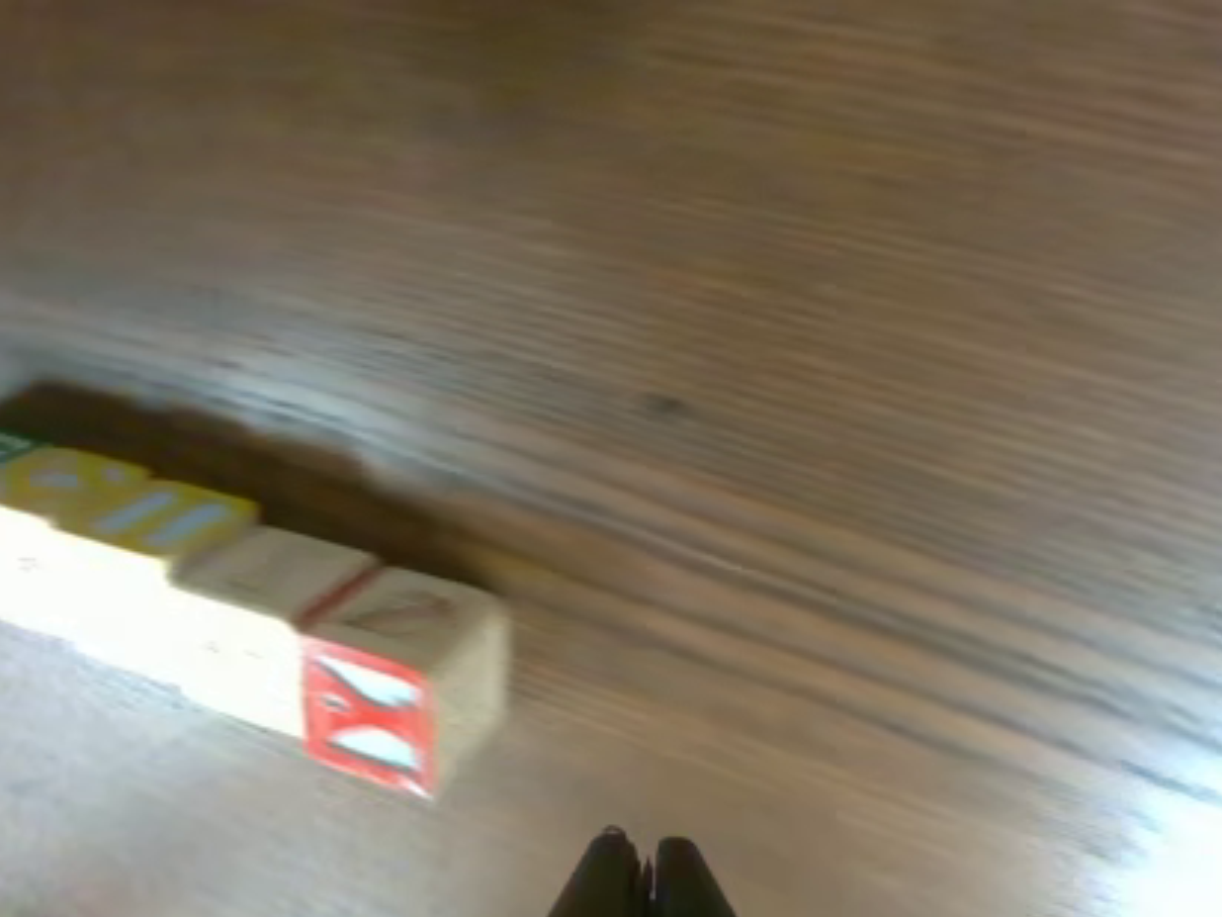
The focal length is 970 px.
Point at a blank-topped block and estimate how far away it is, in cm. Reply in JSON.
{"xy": [404, 648], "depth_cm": 17.8}
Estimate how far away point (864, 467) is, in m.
0.160
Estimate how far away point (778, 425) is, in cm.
16.3
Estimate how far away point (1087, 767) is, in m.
0.167
